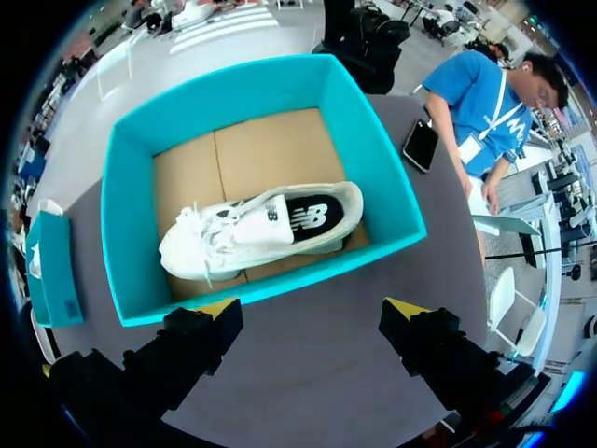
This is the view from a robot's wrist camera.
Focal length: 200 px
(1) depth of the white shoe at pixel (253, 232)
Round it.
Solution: ~8 inches
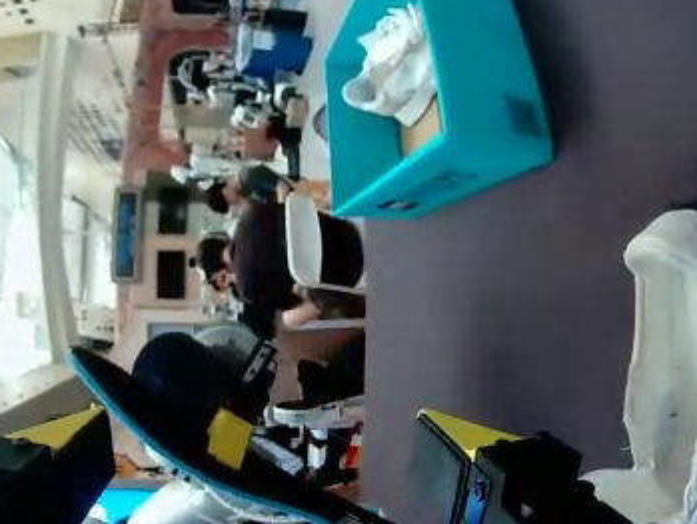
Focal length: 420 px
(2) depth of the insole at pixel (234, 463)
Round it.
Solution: ~9 inches
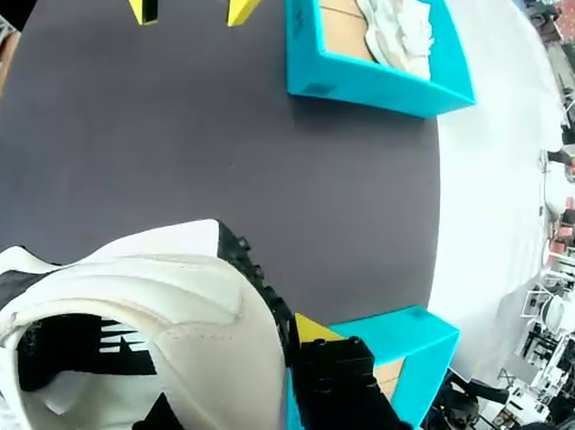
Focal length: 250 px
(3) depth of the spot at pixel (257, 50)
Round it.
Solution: ~14 inches
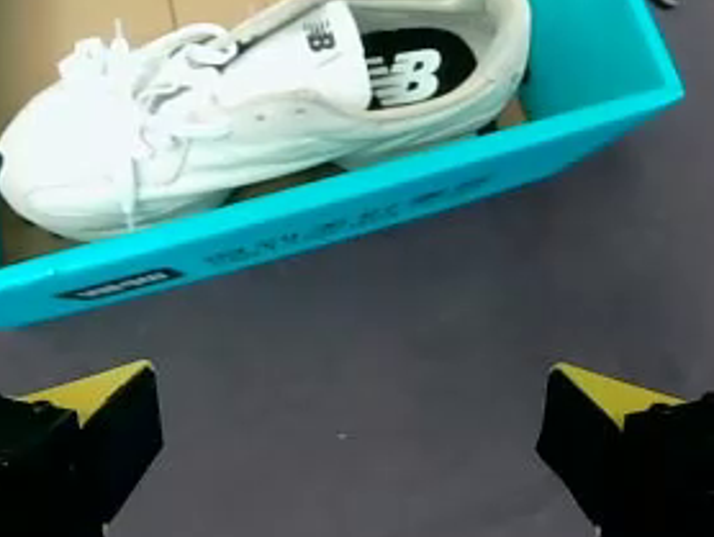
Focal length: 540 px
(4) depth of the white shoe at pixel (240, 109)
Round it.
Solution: ~8 inches
